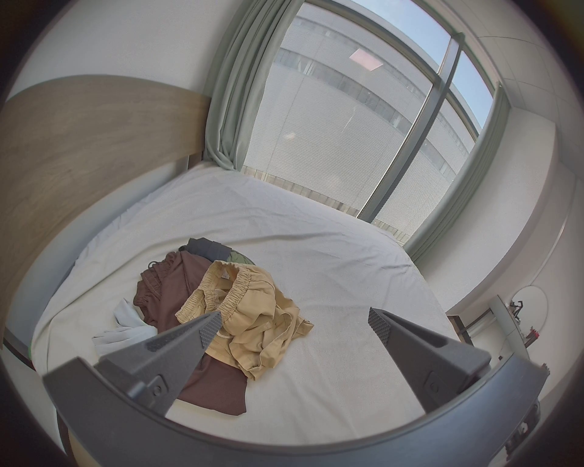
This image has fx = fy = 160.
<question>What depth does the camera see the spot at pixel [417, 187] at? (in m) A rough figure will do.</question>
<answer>Approximately 1.3 meters.</answer>
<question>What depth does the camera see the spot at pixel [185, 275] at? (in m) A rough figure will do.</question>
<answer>Approximately 0.3 meters.</answer>
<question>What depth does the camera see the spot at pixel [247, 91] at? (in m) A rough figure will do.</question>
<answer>Approximately 0.8 meters.</answer>
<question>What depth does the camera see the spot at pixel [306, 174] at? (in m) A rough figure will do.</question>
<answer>Approximately 1.4 meters.</answer>
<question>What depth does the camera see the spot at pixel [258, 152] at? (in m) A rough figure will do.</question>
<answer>Approximately 1.2 meters.</answer>
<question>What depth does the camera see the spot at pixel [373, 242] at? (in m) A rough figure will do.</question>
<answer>Approximately 1.1 meters.</answer>
